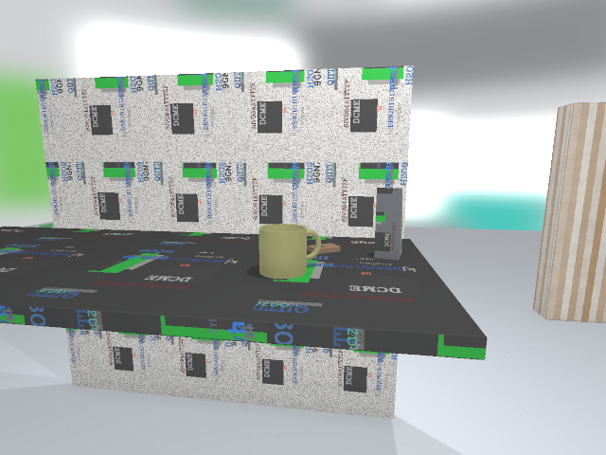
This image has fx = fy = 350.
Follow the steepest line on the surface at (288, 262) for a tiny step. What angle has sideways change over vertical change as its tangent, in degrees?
0
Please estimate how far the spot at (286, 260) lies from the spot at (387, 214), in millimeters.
240
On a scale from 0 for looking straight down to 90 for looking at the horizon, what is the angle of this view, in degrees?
80
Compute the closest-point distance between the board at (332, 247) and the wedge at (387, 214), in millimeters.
78
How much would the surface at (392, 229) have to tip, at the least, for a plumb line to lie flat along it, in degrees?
0
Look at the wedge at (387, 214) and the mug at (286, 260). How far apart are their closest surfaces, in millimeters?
127
